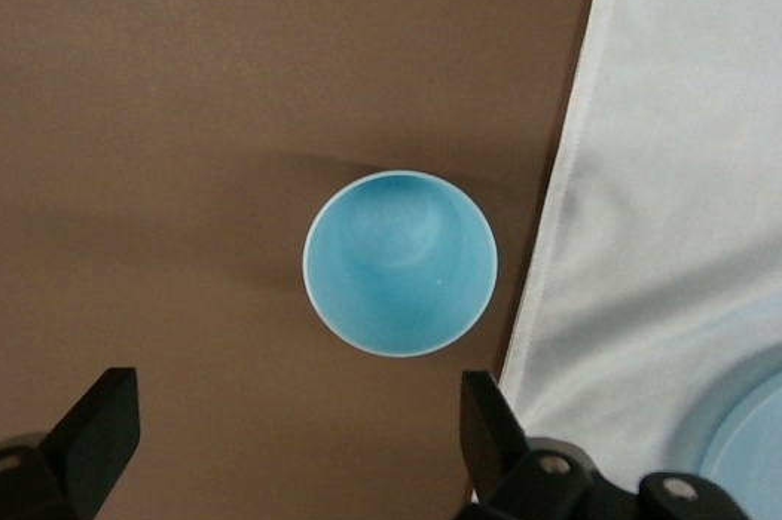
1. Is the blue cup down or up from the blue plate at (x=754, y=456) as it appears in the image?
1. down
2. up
2
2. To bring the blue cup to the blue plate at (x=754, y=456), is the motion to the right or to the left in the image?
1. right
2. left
1
